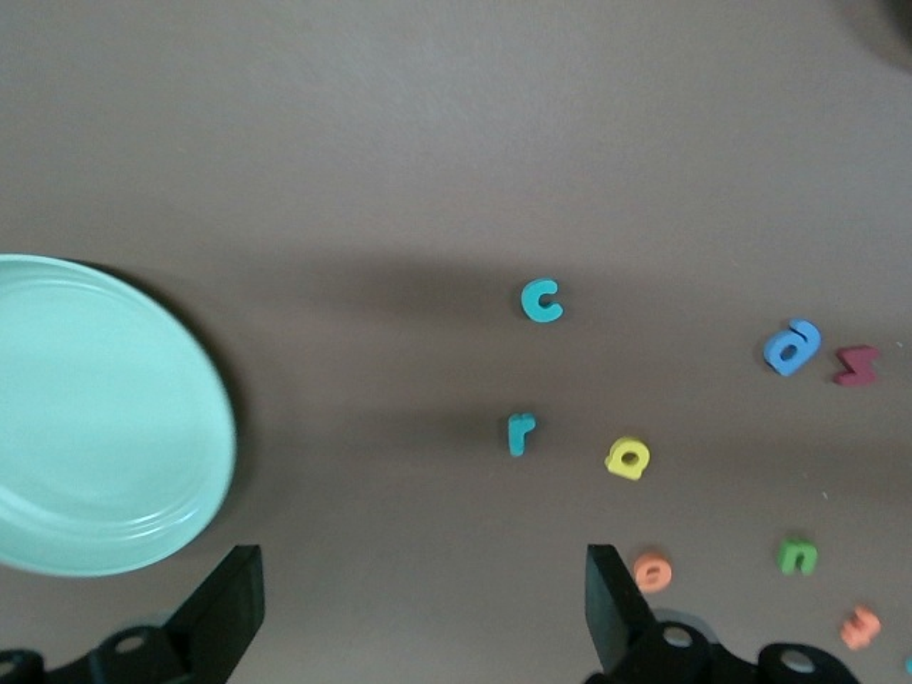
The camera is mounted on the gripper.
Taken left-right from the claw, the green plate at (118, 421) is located 7.7 inches to the left.
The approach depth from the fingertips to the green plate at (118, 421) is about 6.5 inches.
